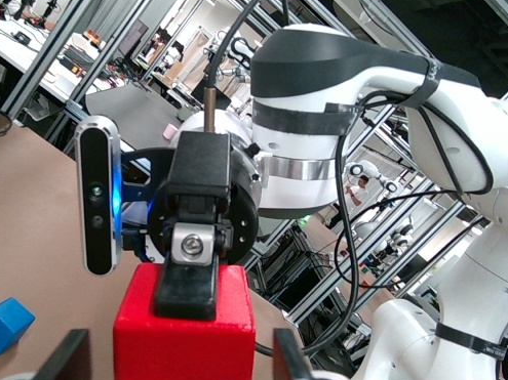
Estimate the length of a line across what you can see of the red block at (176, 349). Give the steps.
Physical size ≈ 4.7 cm
Edge pixels: (114, 349), (254, 349)
Size in the image = 254 − 114 = 140 px
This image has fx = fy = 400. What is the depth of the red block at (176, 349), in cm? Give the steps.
Depth = focal length × physical size ÷ size in the image = 400 × 4.7 ÷ 140 = 13.4 cm
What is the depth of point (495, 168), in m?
0.409
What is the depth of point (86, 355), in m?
0.134
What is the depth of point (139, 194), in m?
0.255
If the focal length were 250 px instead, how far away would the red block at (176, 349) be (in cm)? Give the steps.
Depth = focal length × physical size ÷ size in the image = 250 × 4.7 ÷ 140 = 8.4 cm
